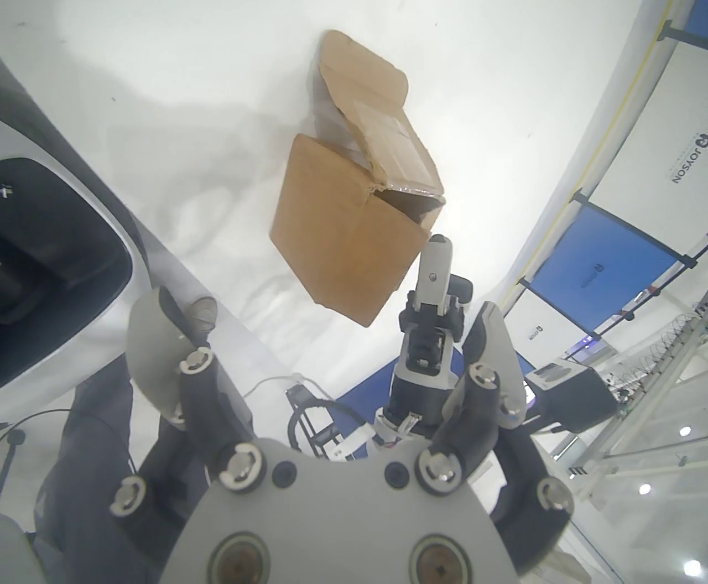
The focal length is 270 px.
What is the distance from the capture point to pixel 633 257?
7.795ft

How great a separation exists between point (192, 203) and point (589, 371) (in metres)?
0.27

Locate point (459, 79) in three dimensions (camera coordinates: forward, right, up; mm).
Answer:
(213, 97, 179)

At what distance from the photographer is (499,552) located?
0.05 m

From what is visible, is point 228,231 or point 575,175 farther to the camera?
point 575,175

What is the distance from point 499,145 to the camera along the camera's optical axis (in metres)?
0.31

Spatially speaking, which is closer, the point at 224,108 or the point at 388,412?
the point at 224,108

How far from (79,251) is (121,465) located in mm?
480

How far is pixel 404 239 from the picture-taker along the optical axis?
5.46 inches

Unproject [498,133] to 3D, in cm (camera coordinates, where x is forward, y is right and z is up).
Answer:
(29.0, 17.6, 18.1)

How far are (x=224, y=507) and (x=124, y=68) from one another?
0.566 feet

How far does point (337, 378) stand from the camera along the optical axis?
53.6 centimetres

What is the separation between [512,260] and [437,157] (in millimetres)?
523

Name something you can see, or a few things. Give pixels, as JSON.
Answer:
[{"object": "carton", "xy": [348, 249]}]

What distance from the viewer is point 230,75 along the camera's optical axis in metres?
0.13

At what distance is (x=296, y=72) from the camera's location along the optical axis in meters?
0.15

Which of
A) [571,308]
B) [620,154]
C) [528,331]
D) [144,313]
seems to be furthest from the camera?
[528,331]

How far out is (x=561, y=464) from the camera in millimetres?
4868
